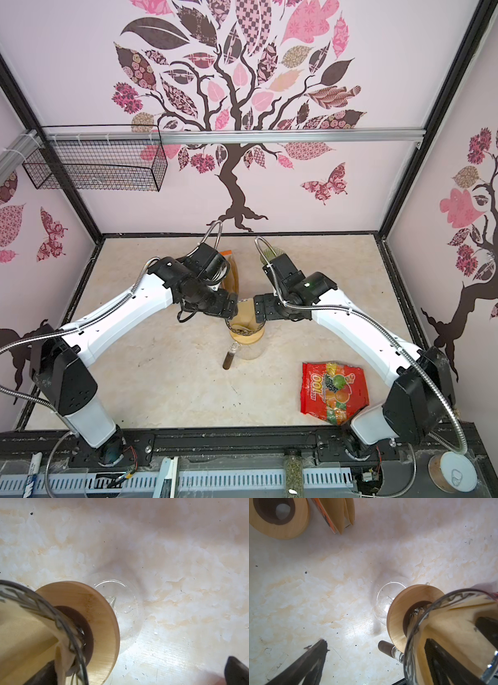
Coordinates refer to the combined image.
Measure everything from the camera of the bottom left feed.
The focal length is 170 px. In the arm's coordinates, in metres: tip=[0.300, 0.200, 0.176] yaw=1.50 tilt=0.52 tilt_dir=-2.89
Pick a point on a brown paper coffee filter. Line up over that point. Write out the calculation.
Brown paper coffee filter: pixel (9, 636)
Spot straight below the gripper: (159, 609)
Offset right in the image ≈ -0.101 m
Offset up in the image ≈ 0.007 m, ignoring height (the point only appears below the landing spot because of the viewpoint)
Image right, in the arm's axes = (cos(yaw), sin(yaw)) = (cos(1.50), sin(1.50)) = (0.071, 0.997)
Image up, in the arm's axes = (-sin(yaw), cos(yaw)) = (-0.997, 0.071)
Move = offset right · image right + offset up · image up = -0.101 · (0.071, 0.997) + 0.007 · (-0.997, 0.071) = (-0.014, -0.100) m
New position = tip + move = (0.300, 0.200) + (-0.014, -0.100) = (0.286, 0.100) m
Length of the move = √((-0.014)² + (-0.100)²) = 0.101 m
Lined up already (within 0.02 m)? 0.101 ≥ 0.02, so no
